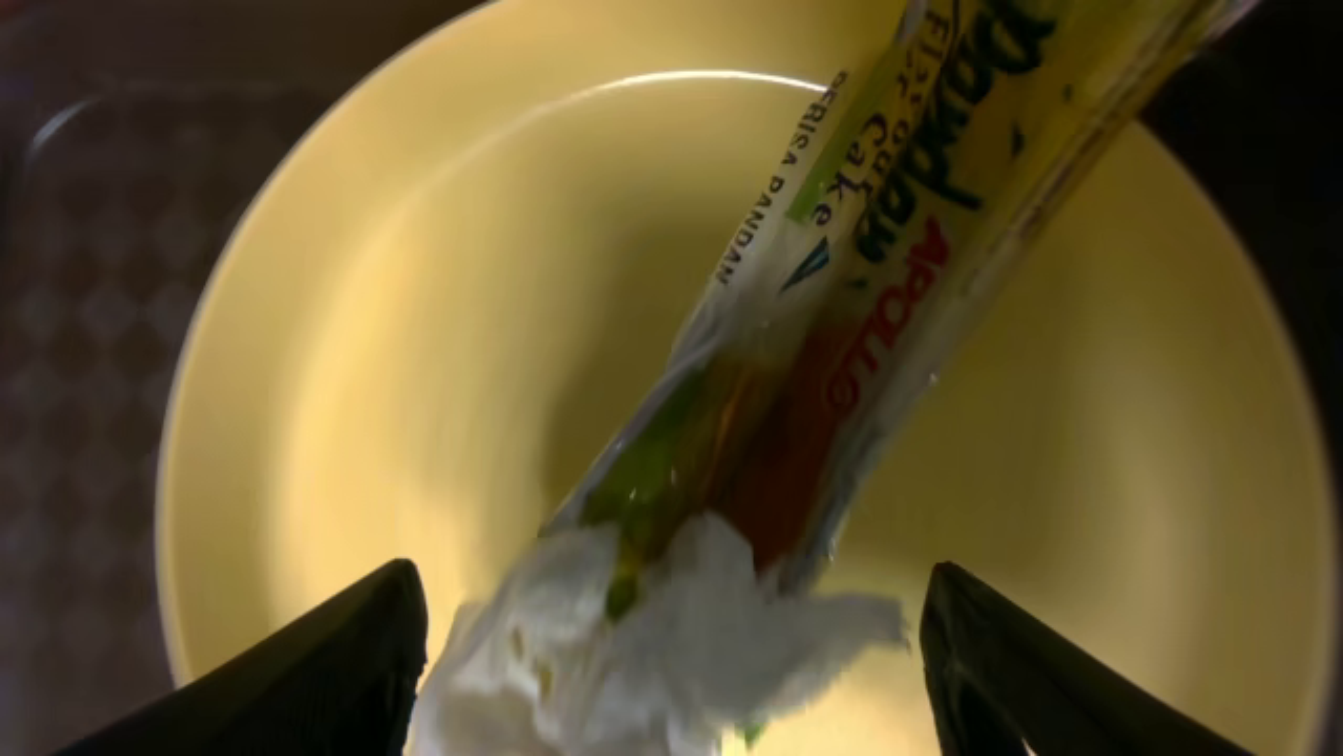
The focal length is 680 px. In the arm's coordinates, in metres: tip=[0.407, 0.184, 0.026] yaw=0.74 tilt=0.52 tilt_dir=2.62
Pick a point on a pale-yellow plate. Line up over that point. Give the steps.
Pale-yellow plate: at (487, 227)
Where the gripper would land: (669, 615)
Offset right in the image ≈ -0.039 m
Offset up in the image ≈ 0.065 m
Image right, in the arm's axes = (cos(yaw), sin(yaw)) = (cos(0.74), sin(0.74)) = (0.738, 0.674)
Image up, in the arm's axes = (-sin(yaw), cos(yaw)) = (-0.674, 0.738)
Move = offset right × image right + offset up × image up = -0.039 × (0.738, 0.674) + 0.065 × (-0.674, 0.738) = (-0.073, 0.022) m
New position = tip + move = (0.407, 0.184) + (-0.073, 0.022) = (0.334, 0.206) m
Length of the move = √((-0.073)² + 0.022²) = 0.076 m
Lined up to begin with (within 0.02 m)? 0.076 ≥ 0.02, so no
